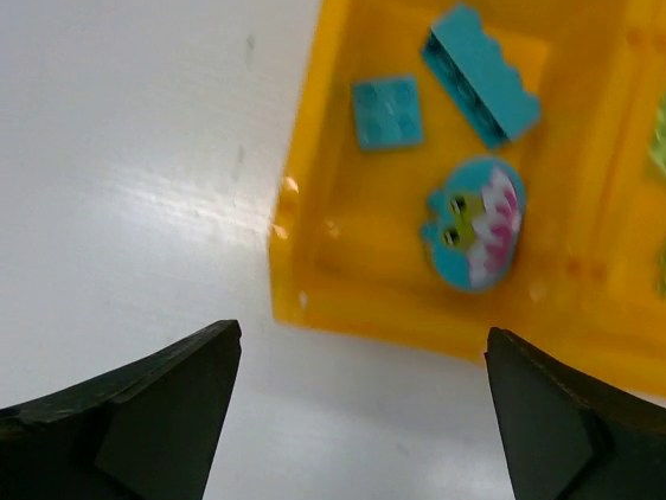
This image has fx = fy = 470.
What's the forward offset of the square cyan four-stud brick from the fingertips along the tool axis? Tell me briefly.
5.1 inches in the pointing direction.

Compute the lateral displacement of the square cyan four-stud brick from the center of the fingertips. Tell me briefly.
Just about 0.3 inches to the right.

